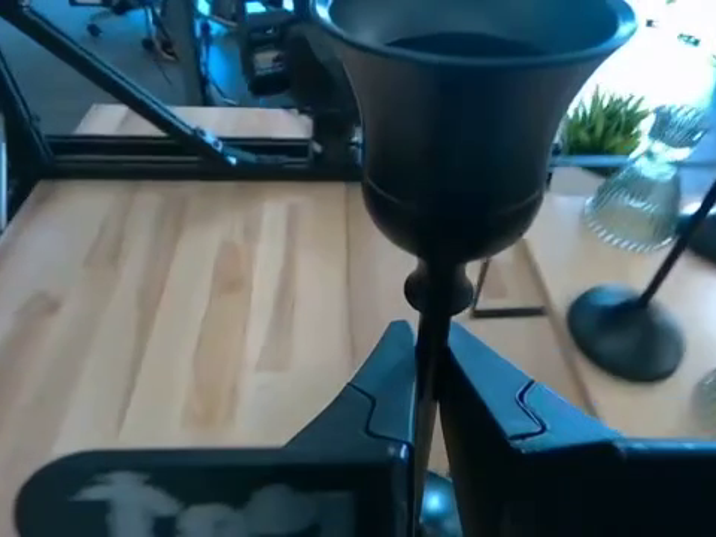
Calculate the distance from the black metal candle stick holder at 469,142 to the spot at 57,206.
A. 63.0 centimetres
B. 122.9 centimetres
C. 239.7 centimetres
A.
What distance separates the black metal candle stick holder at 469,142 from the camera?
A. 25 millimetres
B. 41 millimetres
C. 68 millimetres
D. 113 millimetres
C.
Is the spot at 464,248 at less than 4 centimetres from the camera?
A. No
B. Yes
A.
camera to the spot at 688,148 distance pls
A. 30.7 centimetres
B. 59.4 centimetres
A.
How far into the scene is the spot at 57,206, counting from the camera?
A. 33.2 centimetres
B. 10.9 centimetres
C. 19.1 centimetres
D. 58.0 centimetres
D.
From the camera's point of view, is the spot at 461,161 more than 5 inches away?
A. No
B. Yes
A.
